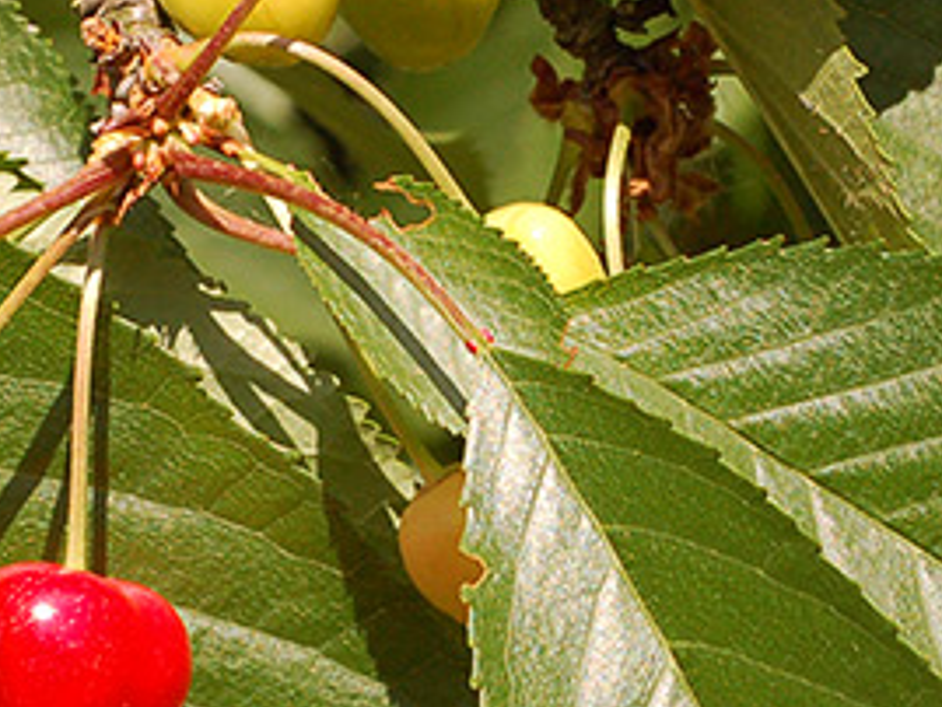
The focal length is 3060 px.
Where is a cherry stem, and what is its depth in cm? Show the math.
Location: (85, 400)
Edges: (71, 568), (96, 222)
Size in the image = sqrt((96 - 71)**2 + (568 - 222)**2) = 347 px
Real size ~ 2.7 cm
Distance = focal length * real size / size in the image = 3060 * 2.7 / 347 = 23.8 cm
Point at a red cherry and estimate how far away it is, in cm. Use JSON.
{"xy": [61, 687], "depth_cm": 22.2}
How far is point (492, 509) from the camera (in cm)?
22.5
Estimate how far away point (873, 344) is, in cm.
23.6
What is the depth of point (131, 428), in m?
0.247
